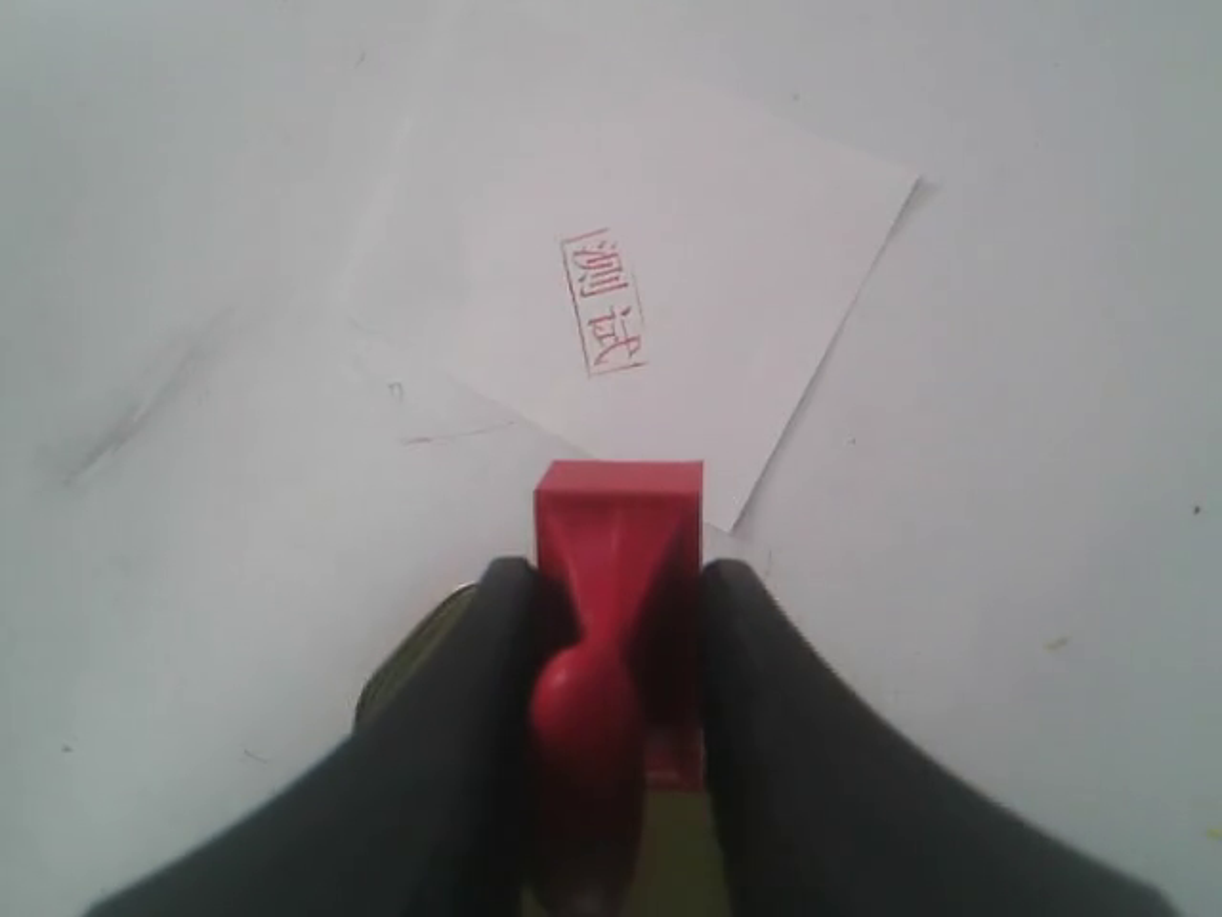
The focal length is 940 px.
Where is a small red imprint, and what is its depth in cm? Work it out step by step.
Position in the image: (604, 300)
Opposite edges: (590, 231), (620, 370)
Size in the image = sqrt((620 - 590)^2 + (370 - 231)^2) = 142 px
True size: about 4.1 cm
Distance from the camera = focal length * true size / size in the image = 940 * 4.1 / 142 = 27.1 cm
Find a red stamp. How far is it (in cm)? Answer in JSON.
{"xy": [617, 575], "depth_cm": 10.8}
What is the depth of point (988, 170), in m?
0.235
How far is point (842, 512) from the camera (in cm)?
24.4
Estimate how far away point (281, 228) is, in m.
0.306
